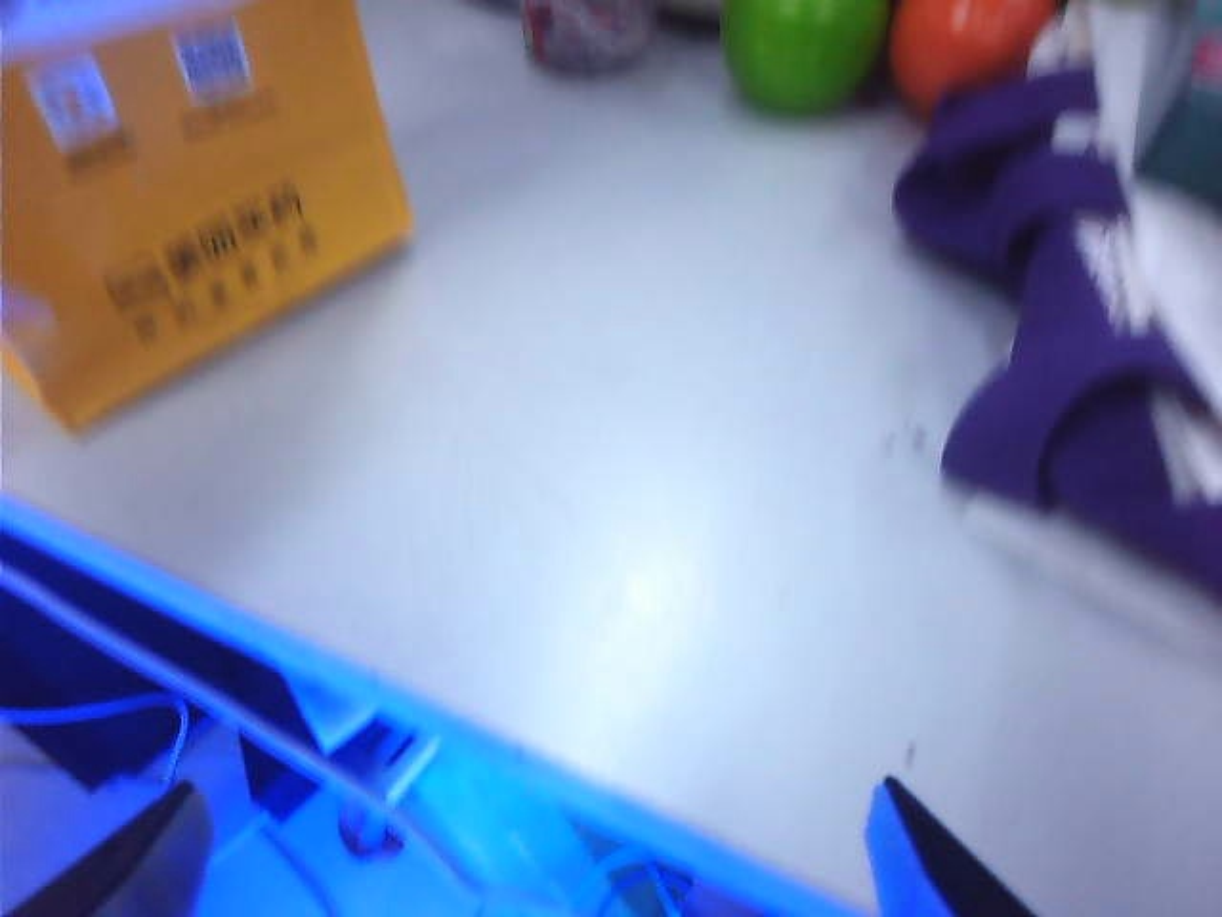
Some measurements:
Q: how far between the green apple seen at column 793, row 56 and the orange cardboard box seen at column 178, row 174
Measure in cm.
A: 27.9 centimeters.
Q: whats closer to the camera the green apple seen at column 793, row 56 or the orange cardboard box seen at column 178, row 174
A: The orange cardboard box.
